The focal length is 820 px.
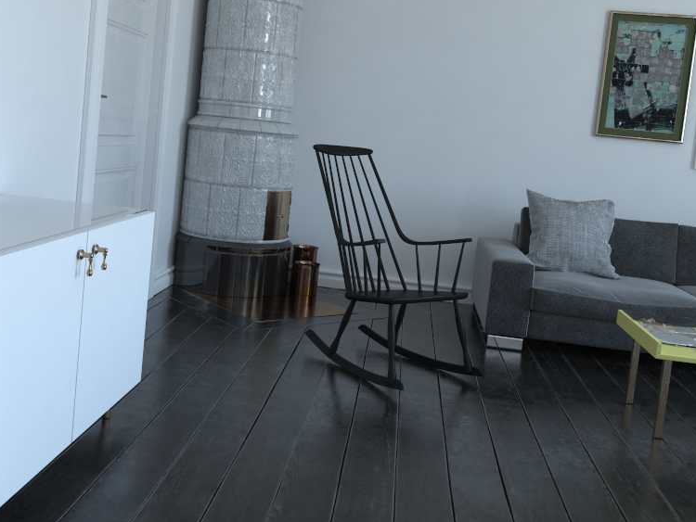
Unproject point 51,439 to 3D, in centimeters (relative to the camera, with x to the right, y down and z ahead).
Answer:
(-79, 47, 220)

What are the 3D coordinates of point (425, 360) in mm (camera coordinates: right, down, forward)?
(372, 474, 4002)

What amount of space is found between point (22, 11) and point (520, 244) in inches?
130

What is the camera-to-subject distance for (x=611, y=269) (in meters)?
4.78

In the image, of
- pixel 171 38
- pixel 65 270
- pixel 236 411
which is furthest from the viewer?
pixel 171 38

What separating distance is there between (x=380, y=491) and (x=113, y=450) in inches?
33.4

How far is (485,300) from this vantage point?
453cm

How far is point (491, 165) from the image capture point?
17.9ft

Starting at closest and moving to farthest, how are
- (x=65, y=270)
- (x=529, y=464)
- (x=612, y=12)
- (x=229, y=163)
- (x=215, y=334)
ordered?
(x=65, y=270) < (x=529, y=464) < (x=215, y=334) < (x=229, y=163) < (x=612, y=12)

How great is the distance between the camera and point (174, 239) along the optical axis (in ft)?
17.0

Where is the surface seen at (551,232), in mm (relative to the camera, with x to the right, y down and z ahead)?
(1191, -172, 4825)

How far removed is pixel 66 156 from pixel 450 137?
2826 millimetres

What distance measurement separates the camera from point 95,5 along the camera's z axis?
3.40 meters

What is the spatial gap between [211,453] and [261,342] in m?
1.40

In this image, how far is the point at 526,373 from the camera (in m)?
4.06

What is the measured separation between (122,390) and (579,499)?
4.98 ft

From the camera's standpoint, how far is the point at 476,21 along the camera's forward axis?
5.32 meters

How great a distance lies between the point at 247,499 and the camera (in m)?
2.41

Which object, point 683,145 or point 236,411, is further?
point 683,145

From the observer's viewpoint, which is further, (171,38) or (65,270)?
(171,38)

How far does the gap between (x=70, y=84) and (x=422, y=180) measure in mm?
2762

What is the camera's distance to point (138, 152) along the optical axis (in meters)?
4.43

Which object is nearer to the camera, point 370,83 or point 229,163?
point 229,163
